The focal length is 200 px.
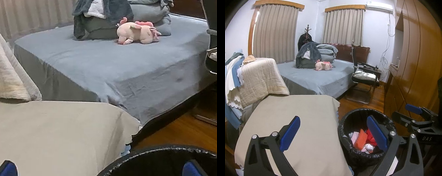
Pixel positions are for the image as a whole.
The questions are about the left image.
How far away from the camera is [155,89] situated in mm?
1071

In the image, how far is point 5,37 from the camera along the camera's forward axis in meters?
2.377

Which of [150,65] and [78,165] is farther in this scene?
[150,65]

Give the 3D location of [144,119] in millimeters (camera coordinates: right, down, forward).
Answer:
(195, 168, 1070)

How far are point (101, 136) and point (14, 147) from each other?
24.2cm

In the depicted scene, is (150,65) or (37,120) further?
(150,65)

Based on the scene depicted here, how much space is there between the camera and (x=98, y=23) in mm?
1609

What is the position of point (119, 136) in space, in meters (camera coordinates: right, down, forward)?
(0.032, 0.137, 0.563)

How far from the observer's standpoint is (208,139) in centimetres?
111.6

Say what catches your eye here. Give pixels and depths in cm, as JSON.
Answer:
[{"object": "beige-covered table", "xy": [47, 148], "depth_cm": 48.6}]

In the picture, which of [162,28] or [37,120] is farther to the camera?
[162,28]

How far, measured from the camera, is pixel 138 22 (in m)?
1.408

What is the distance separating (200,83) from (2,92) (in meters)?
1.242

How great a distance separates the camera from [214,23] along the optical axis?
3.608 ft

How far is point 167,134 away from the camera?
1206mm

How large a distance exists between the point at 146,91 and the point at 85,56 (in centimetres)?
43.8

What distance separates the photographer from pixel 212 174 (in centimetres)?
37.5

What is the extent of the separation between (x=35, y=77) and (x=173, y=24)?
144.1 cm
